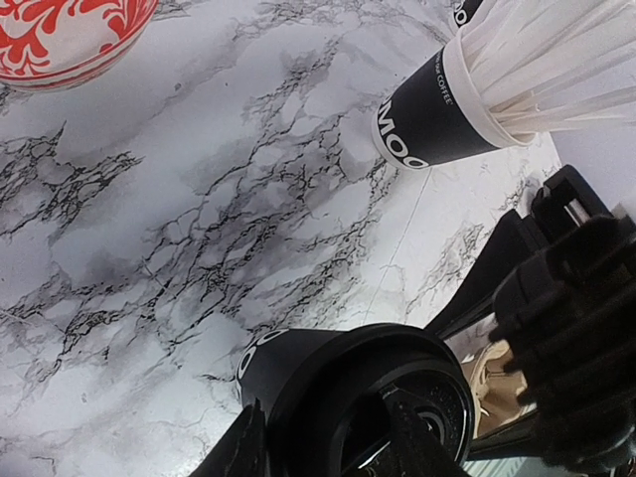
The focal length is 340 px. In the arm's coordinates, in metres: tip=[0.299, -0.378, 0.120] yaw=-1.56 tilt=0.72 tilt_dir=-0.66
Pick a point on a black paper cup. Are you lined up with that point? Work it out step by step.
Black paper cup: pixel (435, 121)
Where the gripper would land if lowered vertically: (327, 419)
Error right in the image ≈ 0.106 m
Error up in the image ≈ 0.142 m
Image right, in the arm's axes = (cos(yaw), sin(yaw)) = (cos(-1.56), sin(-1.56)) = (0.011, -1.000)
Image up, in the arm's axes = (-sin(yaw), cos(yaw)) = (1.000, 0.011)
Move = error right × image right + error up × image up = 0.106 × (0.011, -1.000) + 0.142 × (1.000, 0.011) = (0.143, -0.104) m
Goal = tip + move = (0.299, -0.378) + (0.143, -0.104) = (0.442, -0.482) m
Length of the move = √(0.143² + (-0.104)²) = 0.177 m
Lined up (within 0.02 m)? 0.177 ≥ 0.02, so no
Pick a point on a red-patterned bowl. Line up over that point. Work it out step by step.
Red-patterned bowl: pixel (74, 54)
Where the gripper would land if lowered vertically: (327, 419)
Error right in the image ≈ -0.120 m
Error up in the image ≈ 0.178 m
Image right, in the arm's axes = (cos(yaw), sin(yaw)) = (cos(-1.56), sin(-1.56)) = (0.011, -1.000)
Image up, in the arm's axes = (-sin(yaw), cos(yaw)) = (1.000, 0.011)
Move = error right × image right + error up × image up = -0.120 × (0.011, -1.000) + 0.178 × (1.000, 0.011) = (0.177, 0.122) m
Goal = tip + move = (0.299, -0.378) + (0.177, 0.122) = (0.476, -0.256) m
Length of the move = √(0.177² + 0.122²) = 0.215 m
Lined up to begin with (within 0.02 m)? 0.215 ≥ 0.02, so no
